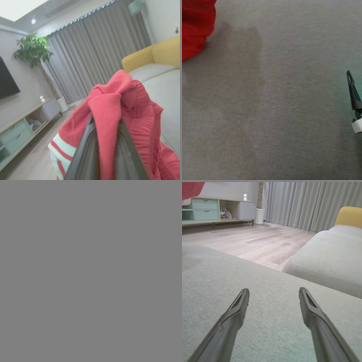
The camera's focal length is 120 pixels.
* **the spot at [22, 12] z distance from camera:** 2.68 m
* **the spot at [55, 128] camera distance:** 2.34 m
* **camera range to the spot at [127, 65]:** 2.64 m
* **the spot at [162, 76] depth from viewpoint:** 1.21 m
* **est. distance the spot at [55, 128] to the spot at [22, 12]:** 2.45 m
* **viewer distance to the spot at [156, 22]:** 2.42 m
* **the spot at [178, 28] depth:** 1.71 m
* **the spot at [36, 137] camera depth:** 2.29 m
